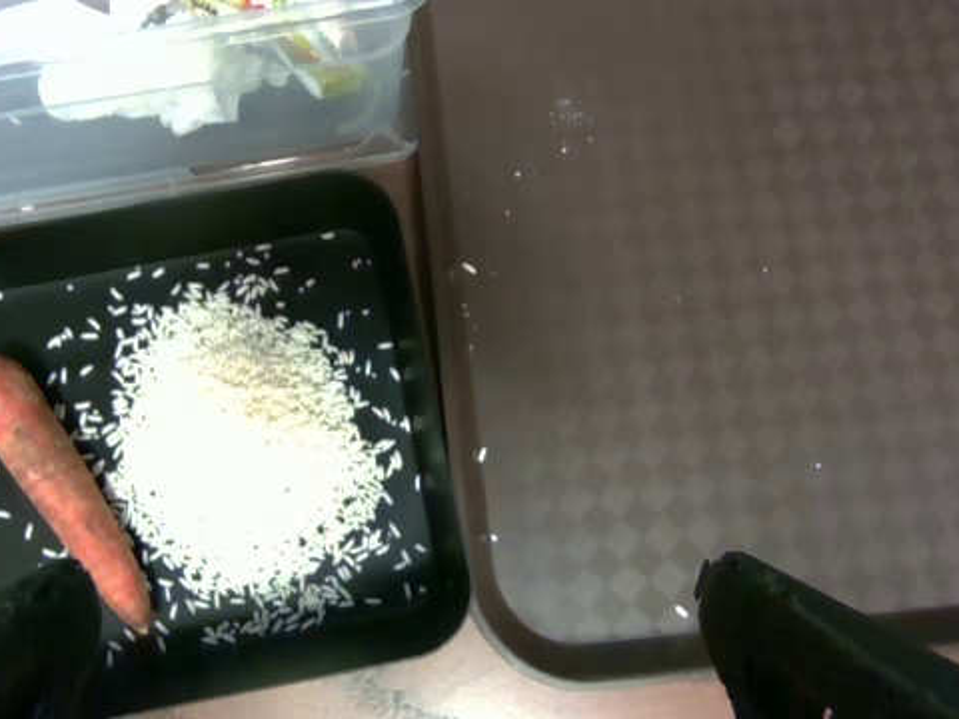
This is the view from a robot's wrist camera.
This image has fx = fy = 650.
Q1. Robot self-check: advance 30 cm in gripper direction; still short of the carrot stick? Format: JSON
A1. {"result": false}

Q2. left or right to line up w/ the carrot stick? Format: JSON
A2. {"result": "left"}

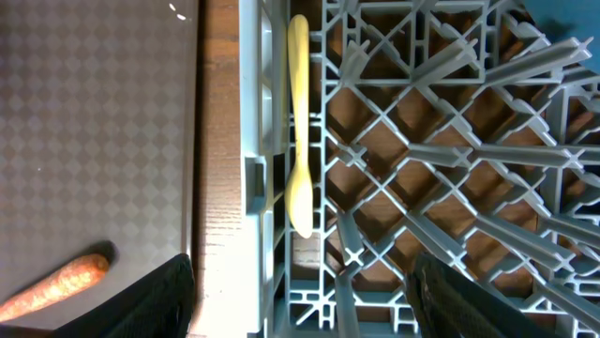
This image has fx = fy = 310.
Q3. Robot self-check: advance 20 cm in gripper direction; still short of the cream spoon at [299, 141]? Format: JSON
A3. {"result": false}

